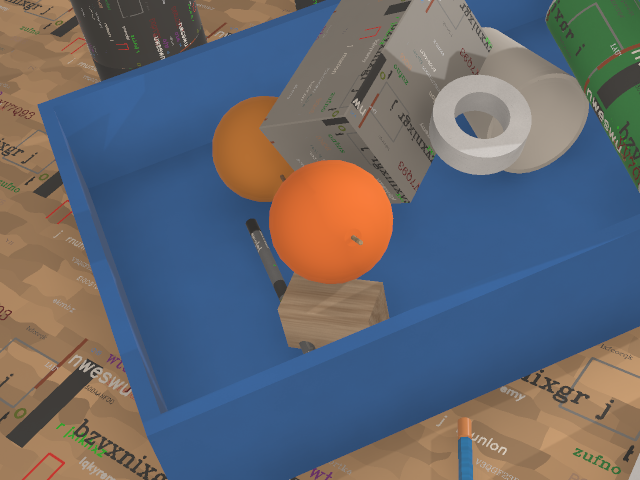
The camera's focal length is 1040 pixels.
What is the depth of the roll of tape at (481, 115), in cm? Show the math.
Real size ~ 5.9 cm
Opposite edges: (468, 172), (491, 77)
Apparent size = sqrt((491 - 468)**2 + (172 - 77)**2) = 98 px
Depth = focal length * real size / apparent size = 1040 * 5.9 / 98 = 62.6 cm
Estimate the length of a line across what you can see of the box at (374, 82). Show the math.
Real size ~ 8.5 cm
Opposite edges: (310, 49), (431, 112)
Apparent size = sqrt((431 - 310)**2 + (112 - 49)**2) = 136 px
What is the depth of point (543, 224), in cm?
63.1
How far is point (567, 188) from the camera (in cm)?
65.0
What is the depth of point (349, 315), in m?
0.561
